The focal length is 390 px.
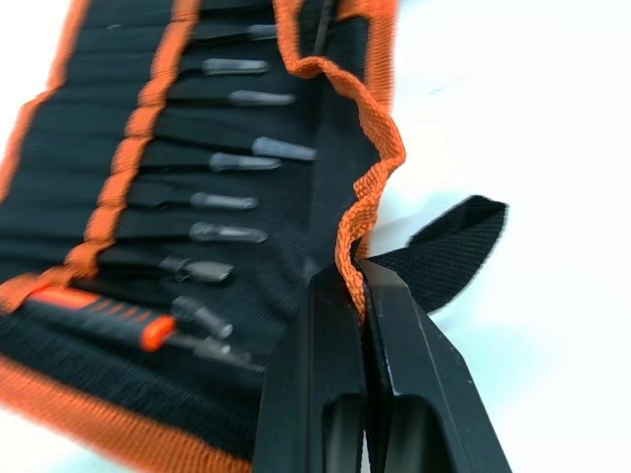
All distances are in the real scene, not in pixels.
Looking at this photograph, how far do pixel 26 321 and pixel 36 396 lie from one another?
0.026m

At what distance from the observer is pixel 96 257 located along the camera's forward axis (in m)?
0.129

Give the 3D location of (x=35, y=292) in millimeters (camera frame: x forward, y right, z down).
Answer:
(121, -89, 18)

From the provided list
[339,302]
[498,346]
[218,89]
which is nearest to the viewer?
[339,302]

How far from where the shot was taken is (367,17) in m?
0.145

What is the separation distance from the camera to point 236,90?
0.480 ft

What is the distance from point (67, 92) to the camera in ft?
0.571

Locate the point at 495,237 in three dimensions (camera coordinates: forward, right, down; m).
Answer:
(0.107, 0.049, 0.001)

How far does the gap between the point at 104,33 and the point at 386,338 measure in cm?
20.1

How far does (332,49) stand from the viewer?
136mm

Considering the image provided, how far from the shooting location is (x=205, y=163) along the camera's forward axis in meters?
0.136

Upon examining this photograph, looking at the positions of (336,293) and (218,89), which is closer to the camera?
(336,293)

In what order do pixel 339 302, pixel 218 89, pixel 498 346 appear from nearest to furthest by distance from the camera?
pixel 339 302, pixel 498 346, pixel 218 89

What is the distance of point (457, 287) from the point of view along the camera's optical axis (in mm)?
104

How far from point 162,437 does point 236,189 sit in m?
0.075

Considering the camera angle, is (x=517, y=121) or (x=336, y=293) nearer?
(x=336, y=293)

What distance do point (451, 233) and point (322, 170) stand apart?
4.3cm

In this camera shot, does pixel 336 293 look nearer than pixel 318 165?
Yes

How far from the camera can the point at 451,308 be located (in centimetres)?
11.3

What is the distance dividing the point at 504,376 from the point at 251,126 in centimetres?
11.2

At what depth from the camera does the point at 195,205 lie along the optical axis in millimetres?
132

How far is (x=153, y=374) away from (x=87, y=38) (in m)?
0.174

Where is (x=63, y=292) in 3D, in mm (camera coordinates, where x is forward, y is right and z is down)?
(121, -79, 18)
